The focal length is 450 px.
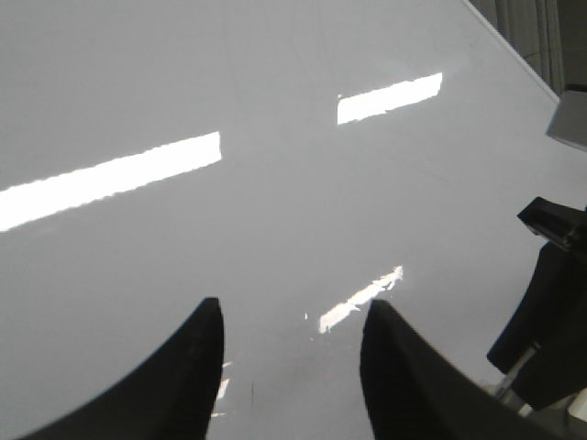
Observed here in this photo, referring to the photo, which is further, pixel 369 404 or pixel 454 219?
pixel 454 219

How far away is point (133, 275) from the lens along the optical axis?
0.32m

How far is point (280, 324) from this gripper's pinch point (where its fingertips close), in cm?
24.4

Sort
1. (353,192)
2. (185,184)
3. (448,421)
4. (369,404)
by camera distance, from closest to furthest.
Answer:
(448,421) < (369,404) < (185,184) < (353,192)

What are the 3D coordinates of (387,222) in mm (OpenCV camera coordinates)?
(93, 21, 452)

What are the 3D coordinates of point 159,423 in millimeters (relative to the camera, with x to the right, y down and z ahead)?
(-19, 31, 63)

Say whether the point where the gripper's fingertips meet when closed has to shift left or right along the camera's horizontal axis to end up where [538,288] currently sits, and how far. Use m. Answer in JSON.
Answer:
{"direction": "right", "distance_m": 0.129}

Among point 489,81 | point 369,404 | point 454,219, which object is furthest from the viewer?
point 489,81

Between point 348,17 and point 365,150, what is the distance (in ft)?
0.70

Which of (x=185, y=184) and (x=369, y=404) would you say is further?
(x=185, y=184)

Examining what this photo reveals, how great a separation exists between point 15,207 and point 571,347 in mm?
344

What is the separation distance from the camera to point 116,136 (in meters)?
0.37

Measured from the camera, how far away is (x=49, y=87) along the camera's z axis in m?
0.37

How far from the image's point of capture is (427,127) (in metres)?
0.55

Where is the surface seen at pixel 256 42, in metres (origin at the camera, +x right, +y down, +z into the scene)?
(-0.041, -0.173, 0.494)

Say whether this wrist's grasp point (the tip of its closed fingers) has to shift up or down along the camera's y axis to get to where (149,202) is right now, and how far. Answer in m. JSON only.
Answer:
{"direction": "up", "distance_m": 0.033}

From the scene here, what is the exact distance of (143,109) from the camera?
39.5 centimetres

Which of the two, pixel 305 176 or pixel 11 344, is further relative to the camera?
pixel 305 176

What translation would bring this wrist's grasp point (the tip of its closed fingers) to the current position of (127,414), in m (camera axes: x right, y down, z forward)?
(-0.023, -0.003, -0.051)

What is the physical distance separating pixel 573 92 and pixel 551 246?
0.284 feet

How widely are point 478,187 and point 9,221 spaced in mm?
472

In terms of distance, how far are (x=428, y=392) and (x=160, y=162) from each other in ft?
1.10

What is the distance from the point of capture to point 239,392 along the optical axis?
315mm

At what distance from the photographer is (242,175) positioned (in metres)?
0.41

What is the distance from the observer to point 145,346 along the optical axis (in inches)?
11.99

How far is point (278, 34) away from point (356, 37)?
0.381ft

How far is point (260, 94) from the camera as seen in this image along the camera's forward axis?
0.46 m
